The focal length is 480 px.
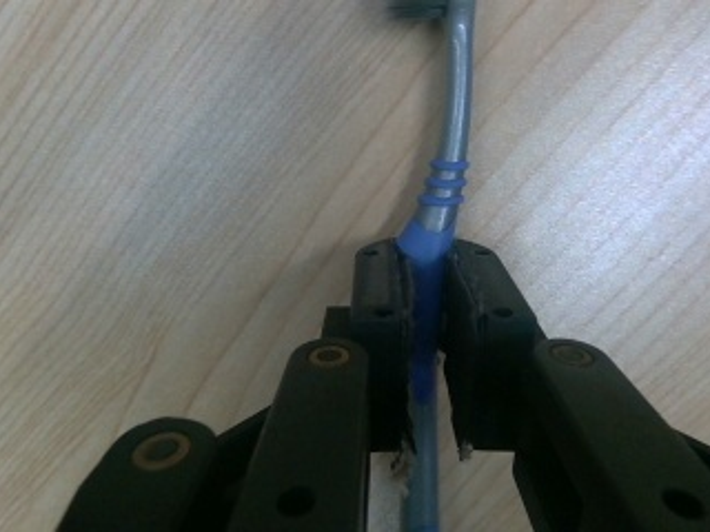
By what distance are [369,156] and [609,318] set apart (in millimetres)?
65

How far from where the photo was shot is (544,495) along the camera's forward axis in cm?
6.7

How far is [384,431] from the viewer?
80mm

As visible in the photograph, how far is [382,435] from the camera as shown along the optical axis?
0.08 meters

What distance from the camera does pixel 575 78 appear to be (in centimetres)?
9.7

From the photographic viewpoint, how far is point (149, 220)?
0.11 metres

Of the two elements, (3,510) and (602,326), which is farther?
(3,510)

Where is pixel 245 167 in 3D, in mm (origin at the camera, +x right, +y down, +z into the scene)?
(-24, -22, 108)

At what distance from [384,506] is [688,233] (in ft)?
0.29

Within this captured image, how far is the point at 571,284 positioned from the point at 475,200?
2.9 cm

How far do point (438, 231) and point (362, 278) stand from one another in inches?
0.63

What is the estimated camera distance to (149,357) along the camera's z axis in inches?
4.73

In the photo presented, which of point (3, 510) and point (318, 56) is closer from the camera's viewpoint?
point (318, 56)

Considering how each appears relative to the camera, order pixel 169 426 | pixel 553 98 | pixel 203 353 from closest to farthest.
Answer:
1. pixel 169 426
2. pixel 553 98
3. pixel 203 353

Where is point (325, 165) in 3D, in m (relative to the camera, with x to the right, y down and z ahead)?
(-0.006, -0.022, 0.106)

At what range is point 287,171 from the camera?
0.11 m

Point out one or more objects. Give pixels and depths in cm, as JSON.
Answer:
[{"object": "toothbrush", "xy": [444, 200], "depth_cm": 8.4}]

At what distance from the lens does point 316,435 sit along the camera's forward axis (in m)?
0.06
